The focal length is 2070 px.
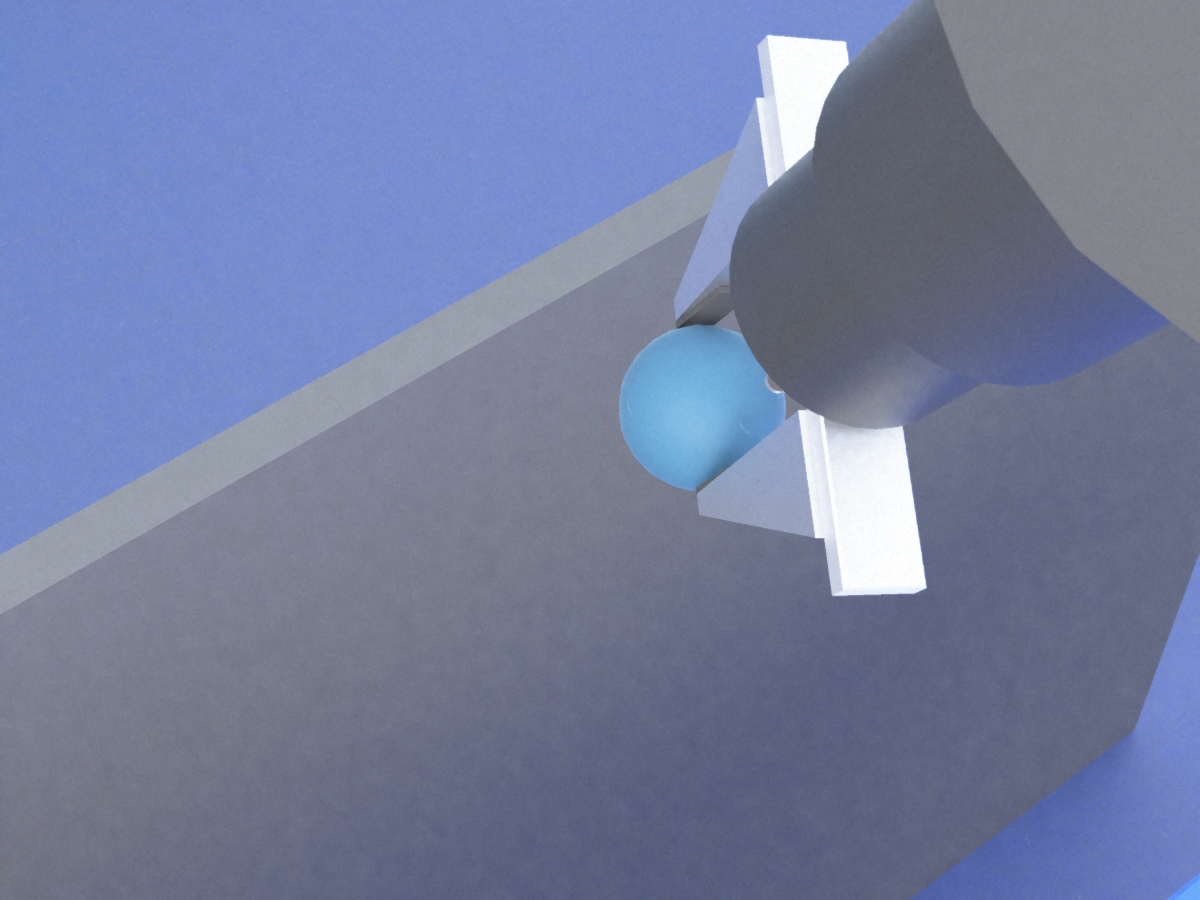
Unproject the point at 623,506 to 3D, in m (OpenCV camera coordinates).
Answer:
(0.009, 0.022, 0.825)

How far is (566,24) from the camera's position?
1.999m

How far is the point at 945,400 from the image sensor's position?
407 millimetres

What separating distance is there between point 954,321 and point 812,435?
0.248 ft

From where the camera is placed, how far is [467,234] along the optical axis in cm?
182.8

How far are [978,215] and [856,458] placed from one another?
0.327 ft

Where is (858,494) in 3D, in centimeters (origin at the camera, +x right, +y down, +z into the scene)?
(5.2, 0.9, 41.9)

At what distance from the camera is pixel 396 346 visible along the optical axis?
2.271 feet

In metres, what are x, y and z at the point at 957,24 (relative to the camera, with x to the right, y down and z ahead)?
(0.049, -0.058, 0.284)

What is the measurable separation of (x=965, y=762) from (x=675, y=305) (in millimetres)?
869

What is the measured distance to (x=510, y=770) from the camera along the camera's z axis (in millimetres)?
914

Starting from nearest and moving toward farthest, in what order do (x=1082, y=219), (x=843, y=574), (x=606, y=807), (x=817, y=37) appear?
(x=1082, y=219)
(x=843, y=574)
(x=606, y=807)
(x=817, y=37)

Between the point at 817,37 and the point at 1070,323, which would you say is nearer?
the point at 1070,323

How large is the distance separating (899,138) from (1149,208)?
75mm

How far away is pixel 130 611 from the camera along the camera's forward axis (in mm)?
668

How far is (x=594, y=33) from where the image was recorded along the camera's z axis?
199.0cm

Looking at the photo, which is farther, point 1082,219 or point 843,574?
point 843,574

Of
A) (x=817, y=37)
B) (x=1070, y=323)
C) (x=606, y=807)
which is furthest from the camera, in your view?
(x=817, y=37)

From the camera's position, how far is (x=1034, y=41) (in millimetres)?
273

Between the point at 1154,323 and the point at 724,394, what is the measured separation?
5.80 inches

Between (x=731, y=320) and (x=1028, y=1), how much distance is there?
515mm

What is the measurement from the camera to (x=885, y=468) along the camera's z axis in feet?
1.390
